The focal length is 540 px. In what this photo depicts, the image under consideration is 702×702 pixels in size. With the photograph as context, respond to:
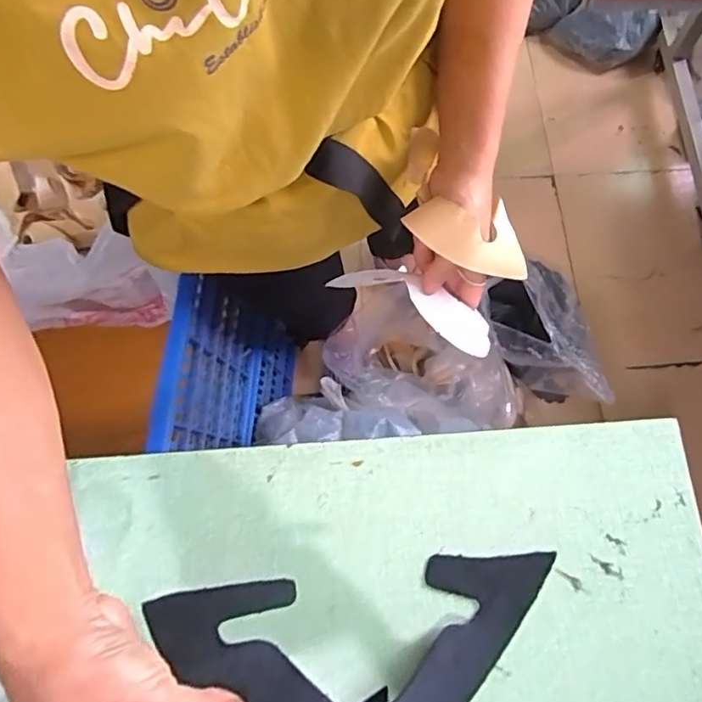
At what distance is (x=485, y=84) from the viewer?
352 mm

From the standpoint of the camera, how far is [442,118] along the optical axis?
1.264 feet

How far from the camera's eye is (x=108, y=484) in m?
0.458

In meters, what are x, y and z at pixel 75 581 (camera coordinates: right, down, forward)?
(-0.128, 0.106, 0.324)

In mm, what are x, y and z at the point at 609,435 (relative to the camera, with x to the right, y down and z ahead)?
(209, 64, 422)

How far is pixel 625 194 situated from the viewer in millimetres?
1230

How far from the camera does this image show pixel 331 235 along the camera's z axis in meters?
0.451

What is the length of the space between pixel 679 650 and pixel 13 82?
0.498 m

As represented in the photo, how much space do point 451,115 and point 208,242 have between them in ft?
0.695

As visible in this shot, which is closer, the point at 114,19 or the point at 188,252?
the point at 114,19

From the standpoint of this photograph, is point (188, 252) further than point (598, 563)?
Yes

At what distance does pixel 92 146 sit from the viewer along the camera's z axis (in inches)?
9.52

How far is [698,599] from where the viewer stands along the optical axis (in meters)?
0.393

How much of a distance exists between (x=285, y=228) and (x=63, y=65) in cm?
23.5

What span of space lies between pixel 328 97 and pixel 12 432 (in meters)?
0.242

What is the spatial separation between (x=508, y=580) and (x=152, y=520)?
0.260 meters

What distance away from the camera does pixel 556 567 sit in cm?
41.1

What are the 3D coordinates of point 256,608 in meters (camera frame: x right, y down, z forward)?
(-0.048, 0.143, 0.368)

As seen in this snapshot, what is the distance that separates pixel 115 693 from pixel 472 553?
8.92 inches

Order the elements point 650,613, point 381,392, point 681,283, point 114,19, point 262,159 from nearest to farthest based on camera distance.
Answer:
point 114,19 < point 262,159 < point 650,613 < point 381,392 < point 681,283

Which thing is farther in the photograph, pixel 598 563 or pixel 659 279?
pixel 659 279

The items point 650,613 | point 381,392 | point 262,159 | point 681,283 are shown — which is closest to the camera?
point 262,159

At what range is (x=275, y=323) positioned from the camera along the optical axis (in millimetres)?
1037
